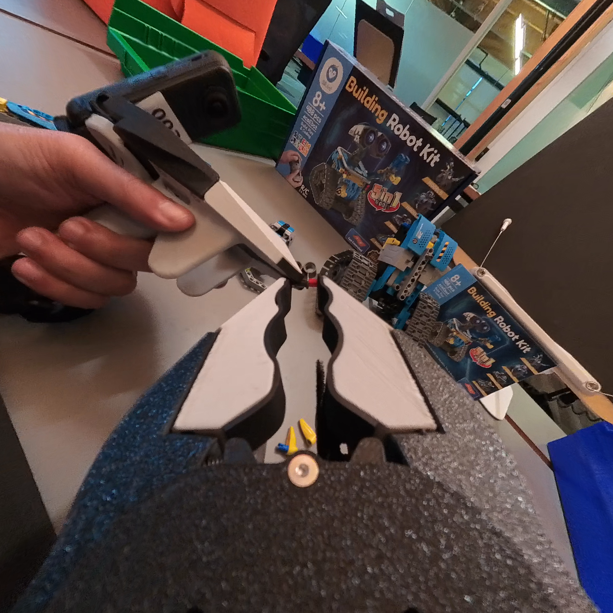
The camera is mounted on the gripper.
(1) Depth comparison between the surface at <19, 363> and the orange box at <215, 26>: which is farther?
Solution: The orange box at <215, 26>.
(2) Which is at less depth: the green bin at <261, 122> or the smaller printed card at <491, 338>?
Solution: The smaller printed card.
(3) Judging from the image, how far is the surface at <19, 363> from the orange box at <215, 26>? Round it.
Solution: 69 centimetres.
(4) Report the depth value at the large printed kit box at <365, 159>. Round it.
Solution: 45 centimetres.
(5) what is distance between the green bin at <261, 122> and the smaller printed card at <491, 338>
Round it.
Solution: 55 centimetres.
(6) Estimate how far from the lens the bench at <99, 348> is. Round it.
Solution: 18 centimetres.
(7) distance from camera to the surface at <442, 42>? Round it.
Solution: 301 centimetres.
(8) Give the range difference of the surface at <484, 145> relative to the surface at <159, 139>. Round it.
Solution: 208 centimetres.
